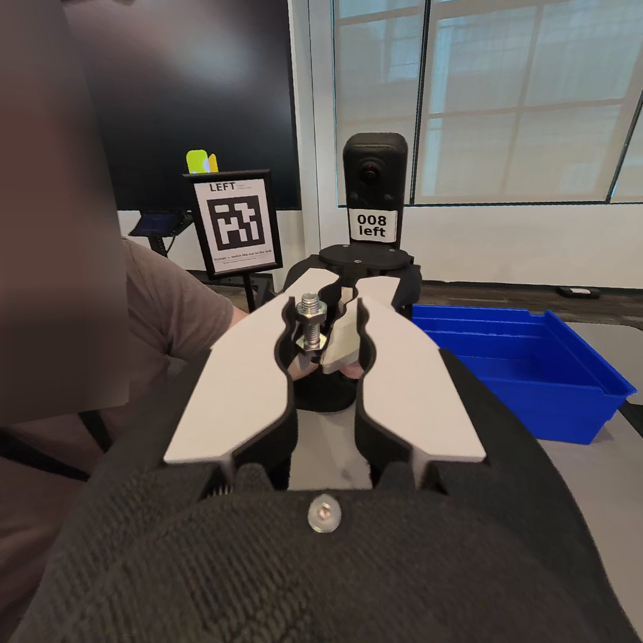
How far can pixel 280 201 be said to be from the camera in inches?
55.90

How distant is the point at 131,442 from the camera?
0.068 m

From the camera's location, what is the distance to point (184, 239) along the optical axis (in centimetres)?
321.4

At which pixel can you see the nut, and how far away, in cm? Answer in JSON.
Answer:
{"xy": [310, 311], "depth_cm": 12.5}

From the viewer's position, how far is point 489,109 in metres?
2.213

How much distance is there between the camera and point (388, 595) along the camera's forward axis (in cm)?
4.2

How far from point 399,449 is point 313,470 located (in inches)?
13.54

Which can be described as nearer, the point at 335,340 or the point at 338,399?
the point at 335,340

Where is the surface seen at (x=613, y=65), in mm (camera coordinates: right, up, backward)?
(2085, 1826, -1927)

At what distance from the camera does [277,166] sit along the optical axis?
1.350m

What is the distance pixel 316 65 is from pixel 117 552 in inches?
123.76

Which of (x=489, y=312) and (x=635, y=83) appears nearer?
(x=489, y=312)

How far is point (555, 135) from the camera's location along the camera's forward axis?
2176 mm

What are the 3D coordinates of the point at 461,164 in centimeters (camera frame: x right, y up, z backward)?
(122.6, 137.5, -242.2)

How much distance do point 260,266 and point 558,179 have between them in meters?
2.729

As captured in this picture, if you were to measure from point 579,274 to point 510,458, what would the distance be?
11.072ft

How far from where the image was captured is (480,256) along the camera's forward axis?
2.654 m

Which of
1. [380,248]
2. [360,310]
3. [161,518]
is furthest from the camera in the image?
[380,248]
